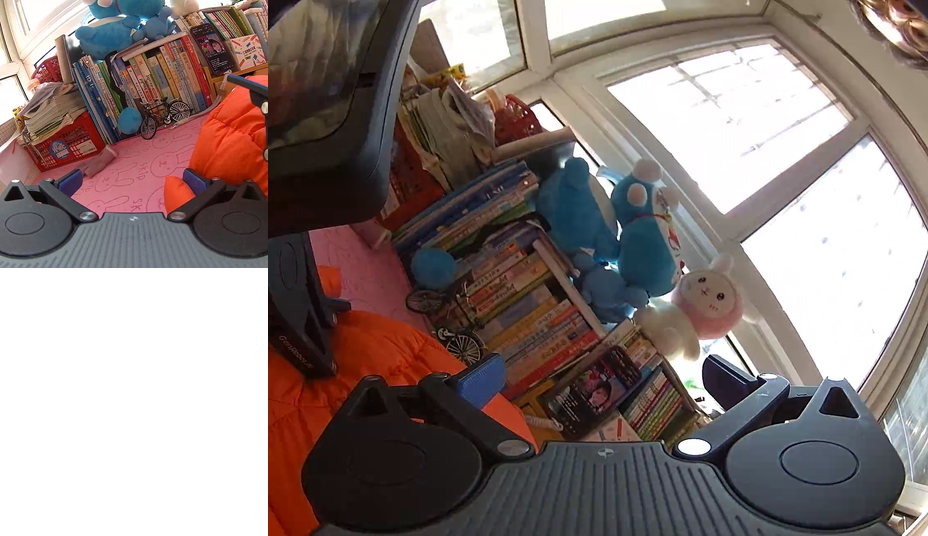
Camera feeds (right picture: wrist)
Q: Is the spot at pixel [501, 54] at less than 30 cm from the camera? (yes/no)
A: No.
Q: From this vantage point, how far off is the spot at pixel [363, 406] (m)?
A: 0.06 m.
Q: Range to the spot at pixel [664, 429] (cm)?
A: 51 cm.
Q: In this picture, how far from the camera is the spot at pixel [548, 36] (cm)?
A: 68 cm.
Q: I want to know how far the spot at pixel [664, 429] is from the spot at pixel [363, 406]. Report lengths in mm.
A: 529 mm.
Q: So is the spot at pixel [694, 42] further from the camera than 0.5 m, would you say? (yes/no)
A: Yes.
